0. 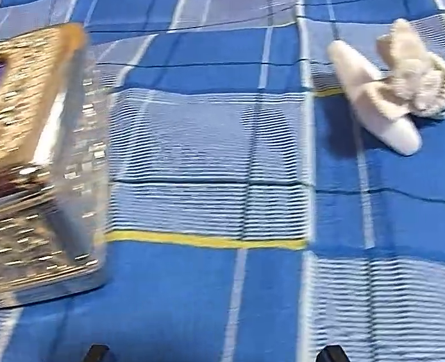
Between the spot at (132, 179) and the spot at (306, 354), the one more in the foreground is the spot at (306, 354).
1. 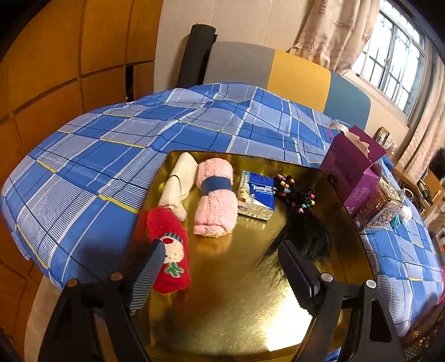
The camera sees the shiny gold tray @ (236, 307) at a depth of 151 millimetres.
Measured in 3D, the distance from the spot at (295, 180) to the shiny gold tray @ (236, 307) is 240 millimetres.
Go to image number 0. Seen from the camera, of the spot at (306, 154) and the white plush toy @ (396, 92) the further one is the spot at (306, 154).
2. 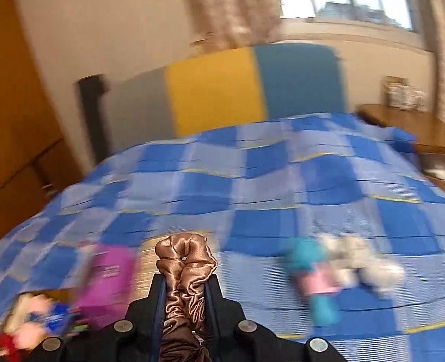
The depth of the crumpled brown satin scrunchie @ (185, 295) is 100 millimetres.
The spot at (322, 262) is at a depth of 342 millimetres.
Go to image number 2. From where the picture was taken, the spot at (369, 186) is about 496 millimetres away.
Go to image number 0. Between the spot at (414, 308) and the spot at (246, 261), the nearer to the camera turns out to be the spot at (414, 308).
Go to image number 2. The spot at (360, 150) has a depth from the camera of 624 millimetres.
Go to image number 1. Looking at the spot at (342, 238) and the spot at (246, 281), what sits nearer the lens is the spot at (246, 281).
